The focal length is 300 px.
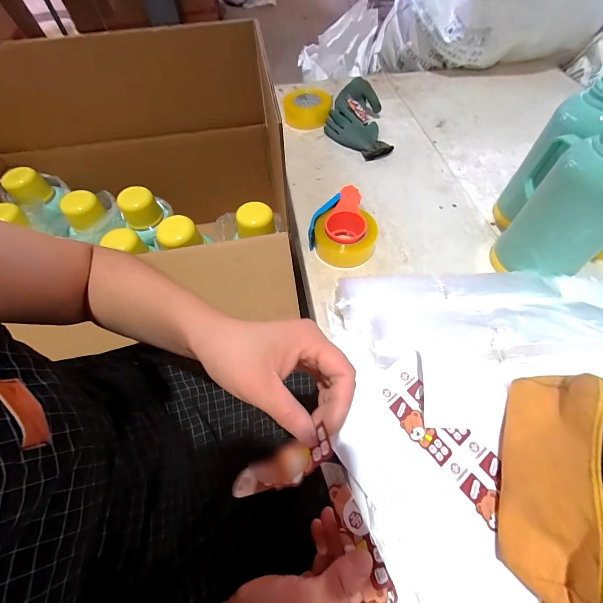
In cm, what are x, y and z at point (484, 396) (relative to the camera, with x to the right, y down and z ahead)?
(24.0, 12.4, 39.7)

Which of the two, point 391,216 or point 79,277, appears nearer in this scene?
point 79,277

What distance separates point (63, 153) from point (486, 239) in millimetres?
1055

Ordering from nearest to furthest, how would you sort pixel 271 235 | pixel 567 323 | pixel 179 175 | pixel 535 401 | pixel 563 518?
1. pixel 563 518
2. pixel 535 401
3. pixel 567 323
4. pixel 271 235
5. pixel 179 175

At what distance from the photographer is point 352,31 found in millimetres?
1052

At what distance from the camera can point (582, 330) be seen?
1.314 ft

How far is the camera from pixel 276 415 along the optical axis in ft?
0.71

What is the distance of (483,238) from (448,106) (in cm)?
51.6

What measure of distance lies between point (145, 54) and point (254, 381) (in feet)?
2.59

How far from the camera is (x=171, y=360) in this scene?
19.31 inches

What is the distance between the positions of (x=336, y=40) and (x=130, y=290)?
1.16 meters

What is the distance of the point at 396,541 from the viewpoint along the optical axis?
347mm

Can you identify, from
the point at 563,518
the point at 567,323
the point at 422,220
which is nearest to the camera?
the point at 563,518

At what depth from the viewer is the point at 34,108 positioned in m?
0.72

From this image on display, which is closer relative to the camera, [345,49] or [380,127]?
[380,127]

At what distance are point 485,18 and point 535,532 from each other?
47.44 inches

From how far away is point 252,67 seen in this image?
0.69 m

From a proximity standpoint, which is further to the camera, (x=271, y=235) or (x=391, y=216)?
(x=391, y=216)

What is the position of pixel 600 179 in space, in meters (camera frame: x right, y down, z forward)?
(0.405, -0.165, 0.409)

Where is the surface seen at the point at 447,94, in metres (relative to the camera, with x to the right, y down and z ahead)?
(0.452, -0.640, 0.934)

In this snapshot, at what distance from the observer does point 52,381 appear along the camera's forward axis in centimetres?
24.6

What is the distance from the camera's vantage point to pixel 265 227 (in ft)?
2.06

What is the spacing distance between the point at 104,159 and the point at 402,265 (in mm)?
833
